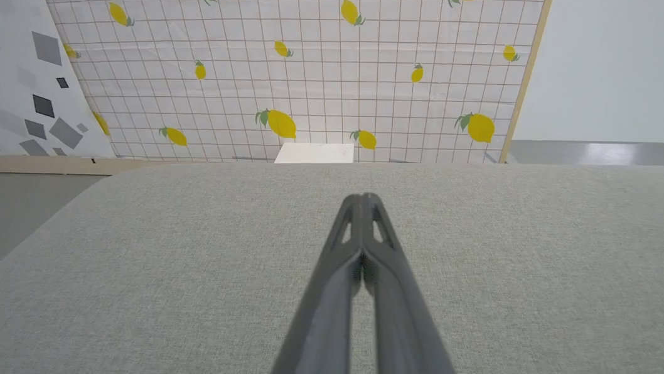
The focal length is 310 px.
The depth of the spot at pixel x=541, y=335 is 21.3 cm.
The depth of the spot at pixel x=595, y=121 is 102.0 cm.
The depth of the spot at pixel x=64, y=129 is 102.4 cm.
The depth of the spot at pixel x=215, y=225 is 33.7 cm.
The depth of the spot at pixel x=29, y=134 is 105.1 cm.
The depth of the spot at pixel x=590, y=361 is 19.6 cm.
